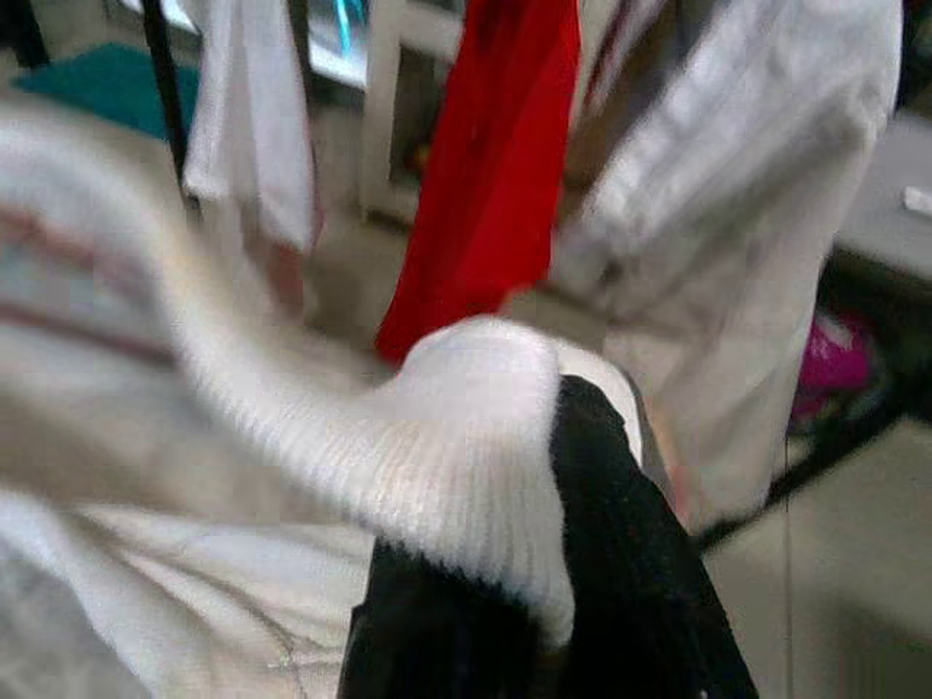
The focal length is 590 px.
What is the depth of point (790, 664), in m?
0.86
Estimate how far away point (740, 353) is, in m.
0.46
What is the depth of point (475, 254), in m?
0.43
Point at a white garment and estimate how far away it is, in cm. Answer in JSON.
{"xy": [696, 241], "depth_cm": 47.3}
